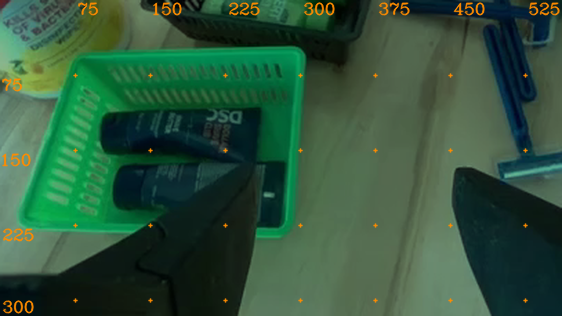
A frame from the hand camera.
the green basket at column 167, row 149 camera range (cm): 29
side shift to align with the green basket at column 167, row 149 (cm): left: 11
